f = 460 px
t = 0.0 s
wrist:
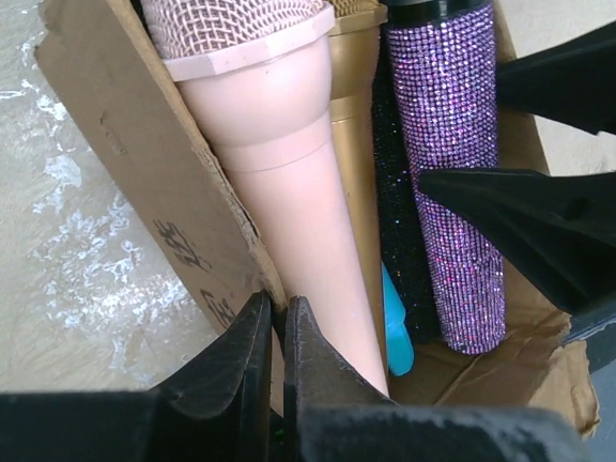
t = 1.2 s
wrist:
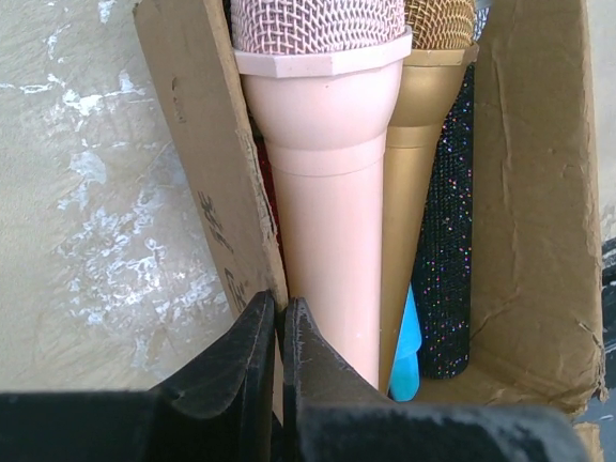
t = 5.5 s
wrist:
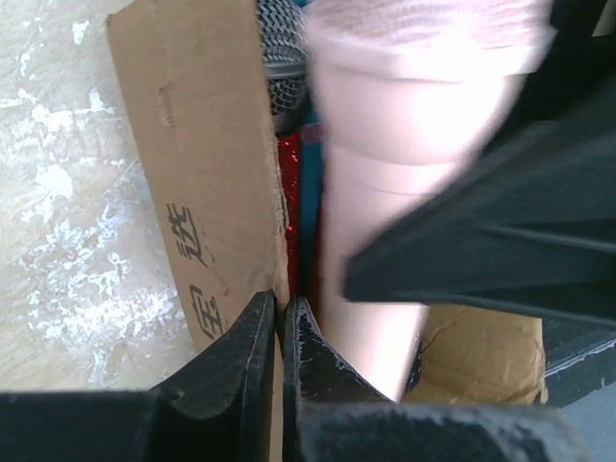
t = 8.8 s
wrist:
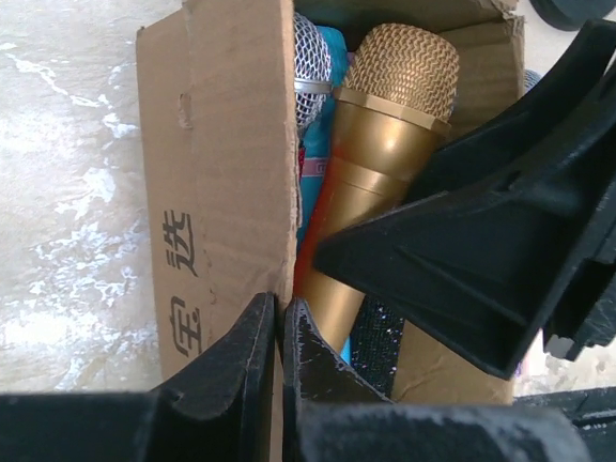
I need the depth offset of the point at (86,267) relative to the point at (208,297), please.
8.2cm
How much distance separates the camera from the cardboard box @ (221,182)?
16.7cm
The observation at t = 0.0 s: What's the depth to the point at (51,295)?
27.0cm
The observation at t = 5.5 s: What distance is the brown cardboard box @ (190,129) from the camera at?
16.7cm
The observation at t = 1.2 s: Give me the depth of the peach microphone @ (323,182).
13.0cm
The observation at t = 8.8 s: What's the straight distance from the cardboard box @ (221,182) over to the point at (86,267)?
15.1cm
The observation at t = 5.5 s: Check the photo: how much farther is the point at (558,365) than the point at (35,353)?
16.9cm
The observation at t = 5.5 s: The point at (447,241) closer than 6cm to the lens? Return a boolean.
false
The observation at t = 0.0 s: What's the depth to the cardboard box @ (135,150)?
14.3cm
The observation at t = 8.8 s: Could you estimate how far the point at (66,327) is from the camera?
27.4cm
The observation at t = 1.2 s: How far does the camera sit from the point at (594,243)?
20.8cm
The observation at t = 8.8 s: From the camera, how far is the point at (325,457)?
3.0cm
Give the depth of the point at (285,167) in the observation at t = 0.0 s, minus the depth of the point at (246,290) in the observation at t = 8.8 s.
-3.2cm
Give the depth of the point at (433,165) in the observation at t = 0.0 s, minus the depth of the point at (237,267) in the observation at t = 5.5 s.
2.9cm
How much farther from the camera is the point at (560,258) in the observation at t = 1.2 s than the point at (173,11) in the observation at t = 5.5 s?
7.1cm
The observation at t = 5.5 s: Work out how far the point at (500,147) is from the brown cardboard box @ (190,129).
10.9cm
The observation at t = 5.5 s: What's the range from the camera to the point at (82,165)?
26.0cm
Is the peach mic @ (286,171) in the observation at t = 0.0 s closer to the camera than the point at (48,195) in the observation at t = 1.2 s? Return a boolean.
true
